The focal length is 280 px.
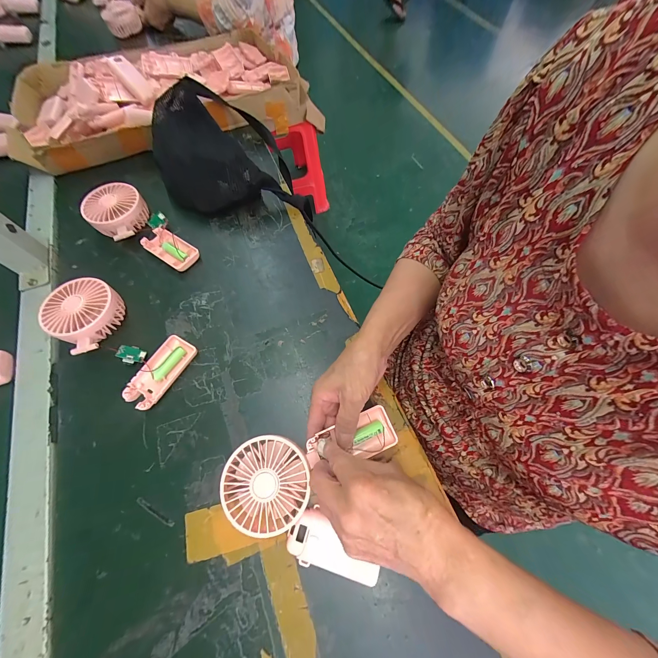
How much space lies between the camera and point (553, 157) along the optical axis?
7.29 inches

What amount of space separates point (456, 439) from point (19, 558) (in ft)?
1.556

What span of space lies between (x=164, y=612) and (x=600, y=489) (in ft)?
1.254

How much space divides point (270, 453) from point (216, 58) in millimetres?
888

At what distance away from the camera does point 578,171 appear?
0.567 feet

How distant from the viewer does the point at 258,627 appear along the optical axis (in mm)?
258

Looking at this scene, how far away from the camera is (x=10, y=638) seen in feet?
0.824

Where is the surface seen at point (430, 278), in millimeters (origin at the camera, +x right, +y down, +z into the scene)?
(125, -62, 341)

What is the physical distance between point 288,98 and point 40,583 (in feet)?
2.778

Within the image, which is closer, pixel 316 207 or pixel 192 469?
pixel 192 469

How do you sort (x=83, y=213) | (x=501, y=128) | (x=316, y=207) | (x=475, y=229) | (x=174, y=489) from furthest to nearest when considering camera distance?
1. (x=316, y=207)
2. (x=83, y=213)
3. (x=174, y=489)
4. (x=475, y=229)
5. (x=501, y=128)

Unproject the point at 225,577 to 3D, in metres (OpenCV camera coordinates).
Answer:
(-0.102, 0.246, 0.274)

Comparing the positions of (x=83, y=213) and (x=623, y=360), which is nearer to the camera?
(x=623, y=360)

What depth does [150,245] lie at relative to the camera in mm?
444

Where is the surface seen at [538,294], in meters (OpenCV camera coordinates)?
(0.158, -0.026, 0.208)

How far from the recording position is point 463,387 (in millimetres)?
280

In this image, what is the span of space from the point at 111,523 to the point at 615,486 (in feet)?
1.449

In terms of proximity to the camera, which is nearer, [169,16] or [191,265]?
[191,265]

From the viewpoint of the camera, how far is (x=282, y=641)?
0.254 m

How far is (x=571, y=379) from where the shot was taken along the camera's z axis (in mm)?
190

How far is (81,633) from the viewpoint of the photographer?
0.257 metres

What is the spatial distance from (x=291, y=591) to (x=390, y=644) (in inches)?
3.90

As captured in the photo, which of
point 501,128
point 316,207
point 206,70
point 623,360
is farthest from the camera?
point 316,207
